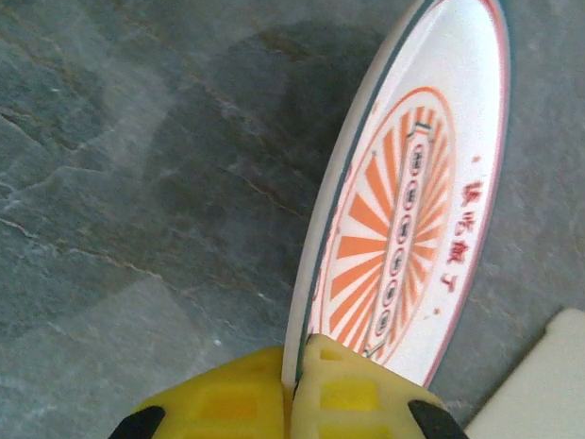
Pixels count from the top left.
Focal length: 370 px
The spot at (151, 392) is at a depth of 12.6 cm.
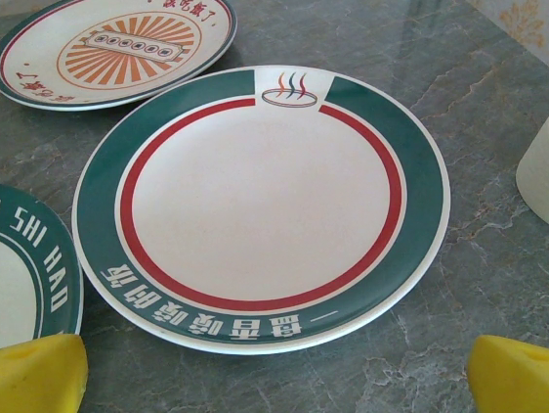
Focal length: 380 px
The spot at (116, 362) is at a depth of 15.4 cm.
